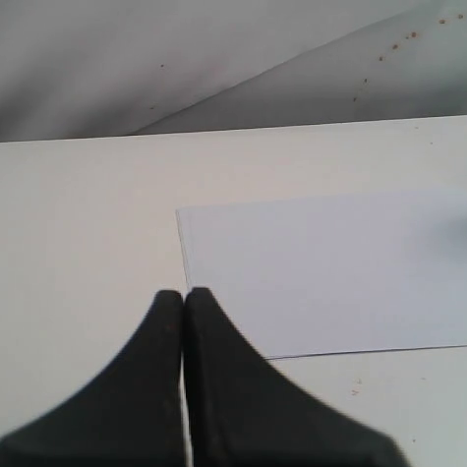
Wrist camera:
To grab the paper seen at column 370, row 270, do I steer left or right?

Right

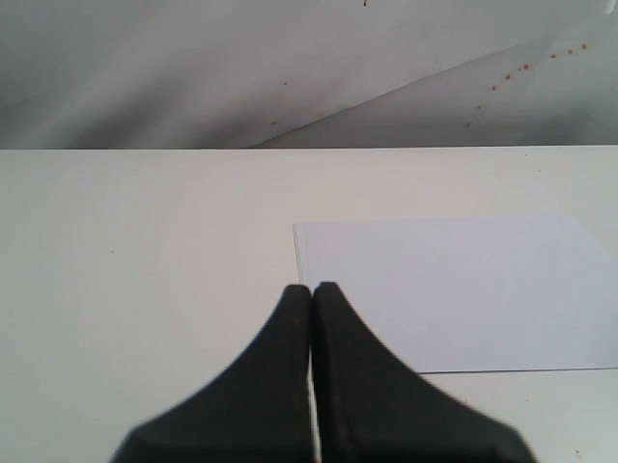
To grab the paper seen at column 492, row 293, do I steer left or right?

Right

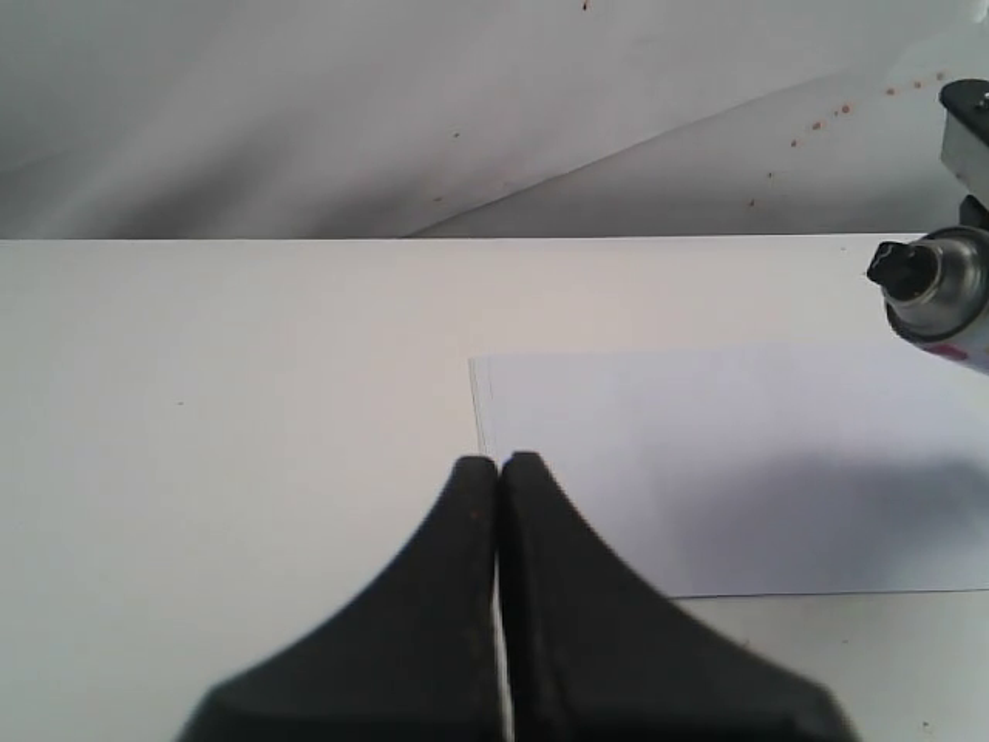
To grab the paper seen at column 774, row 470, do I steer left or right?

Right

